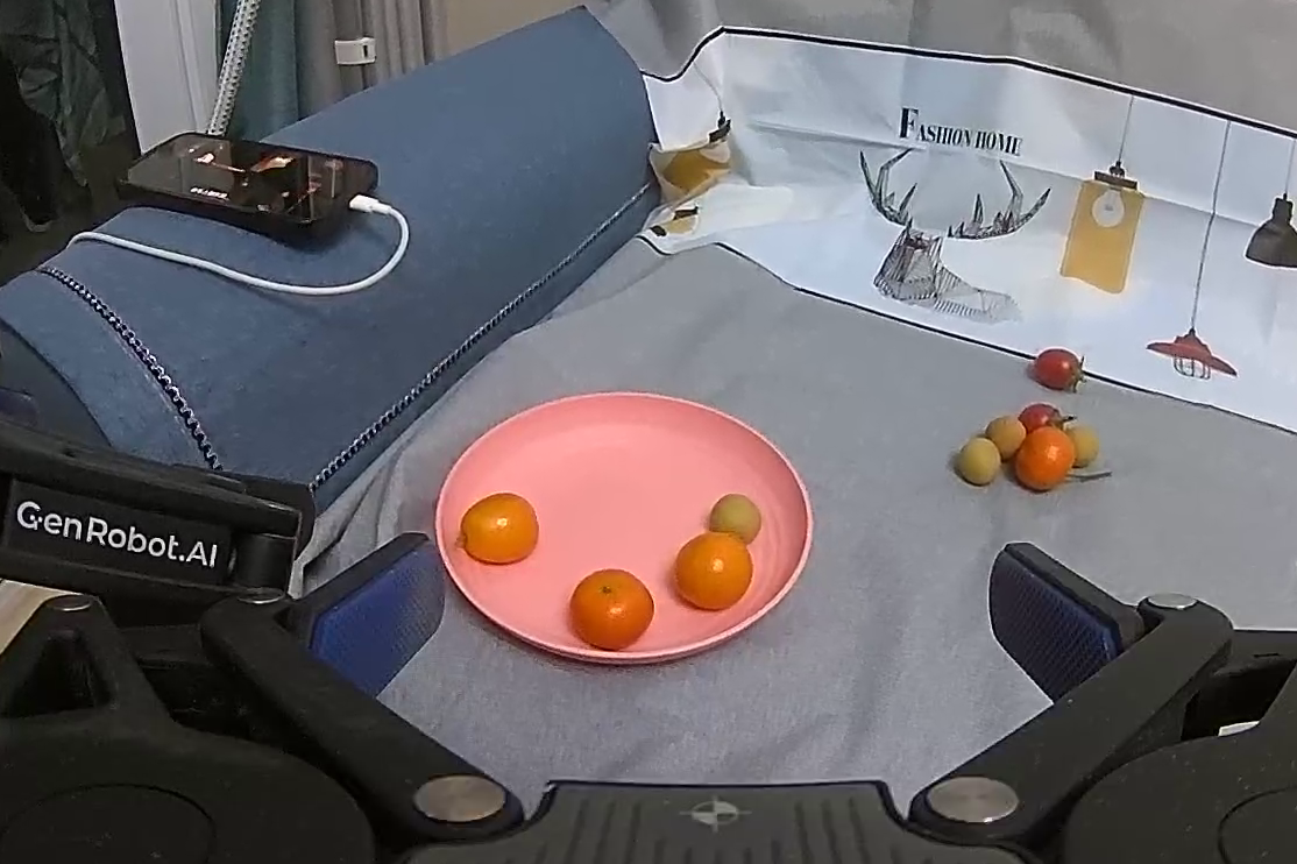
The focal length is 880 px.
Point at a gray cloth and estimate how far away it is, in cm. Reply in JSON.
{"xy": [878, 668], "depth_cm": 40.3}
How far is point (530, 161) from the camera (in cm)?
60.9
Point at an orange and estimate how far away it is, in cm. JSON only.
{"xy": [716, 562], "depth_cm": 41.8}
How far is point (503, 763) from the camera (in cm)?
35.0
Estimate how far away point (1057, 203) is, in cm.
73.9
